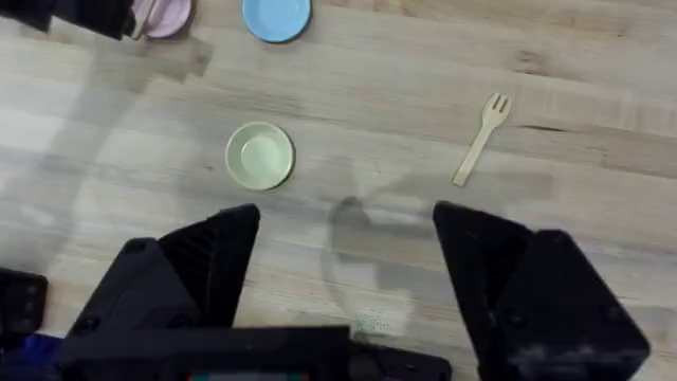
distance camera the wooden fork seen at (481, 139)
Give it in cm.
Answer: 43.4cm.
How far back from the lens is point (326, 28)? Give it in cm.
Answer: 45.2cm.
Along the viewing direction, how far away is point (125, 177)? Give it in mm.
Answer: 468mm.
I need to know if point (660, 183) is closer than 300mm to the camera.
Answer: No.
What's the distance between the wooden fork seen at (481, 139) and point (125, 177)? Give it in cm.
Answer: 42.2cm.
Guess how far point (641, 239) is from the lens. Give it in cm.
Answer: 42.3cm.
